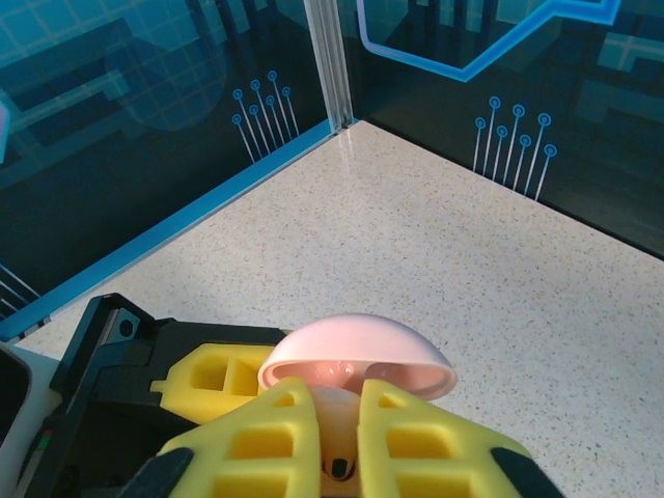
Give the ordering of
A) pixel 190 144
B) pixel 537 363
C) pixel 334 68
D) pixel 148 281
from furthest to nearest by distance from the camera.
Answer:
pixel 334 68 → pixel 190 144 → pixel 148 281 → pixel 537 363

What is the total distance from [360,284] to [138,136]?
417mm

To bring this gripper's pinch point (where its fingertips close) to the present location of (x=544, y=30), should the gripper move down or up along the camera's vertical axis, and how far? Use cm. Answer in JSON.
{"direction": "up", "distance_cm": 28.7}

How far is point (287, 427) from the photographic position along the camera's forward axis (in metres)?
0.071

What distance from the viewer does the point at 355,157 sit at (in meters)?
0.737

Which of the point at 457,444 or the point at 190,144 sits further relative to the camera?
the point at 190,144

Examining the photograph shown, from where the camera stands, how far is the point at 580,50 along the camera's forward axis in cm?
43.9

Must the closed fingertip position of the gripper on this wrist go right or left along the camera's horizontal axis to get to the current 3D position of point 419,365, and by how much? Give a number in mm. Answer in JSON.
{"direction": "right", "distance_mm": 19}

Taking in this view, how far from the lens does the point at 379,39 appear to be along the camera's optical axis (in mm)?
663

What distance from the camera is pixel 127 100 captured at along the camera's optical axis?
1.947 ft

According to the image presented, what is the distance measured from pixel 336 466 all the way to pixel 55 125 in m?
0.645

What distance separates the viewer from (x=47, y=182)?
0.582 m

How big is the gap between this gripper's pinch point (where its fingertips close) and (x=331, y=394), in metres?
0.005

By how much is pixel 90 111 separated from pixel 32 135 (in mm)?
80

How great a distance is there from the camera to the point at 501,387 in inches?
17.01

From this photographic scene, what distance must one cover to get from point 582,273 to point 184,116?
629mm

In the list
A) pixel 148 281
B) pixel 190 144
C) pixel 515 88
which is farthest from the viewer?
pixel 190 144

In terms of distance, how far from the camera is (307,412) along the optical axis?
0.075 metres

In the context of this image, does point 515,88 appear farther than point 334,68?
No

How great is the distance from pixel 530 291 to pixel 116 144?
62.5cm

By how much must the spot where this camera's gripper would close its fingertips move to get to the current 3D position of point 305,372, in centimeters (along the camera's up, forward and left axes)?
(0.5, 0.6, 0.8)

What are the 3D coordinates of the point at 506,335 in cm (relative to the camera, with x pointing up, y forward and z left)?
(-9.6, 47.0, -20.1)

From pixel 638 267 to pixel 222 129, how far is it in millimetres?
658

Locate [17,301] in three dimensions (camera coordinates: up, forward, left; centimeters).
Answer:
(-7.7, 64.1, 50.5)

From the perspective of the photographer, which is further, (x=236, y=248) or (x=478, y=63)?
(x=236, y=248)

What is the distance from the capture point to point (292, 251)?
0.613 m

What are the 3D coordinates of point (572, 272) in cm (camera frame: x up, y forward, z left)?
(-2.4, 50.8, -30.1)
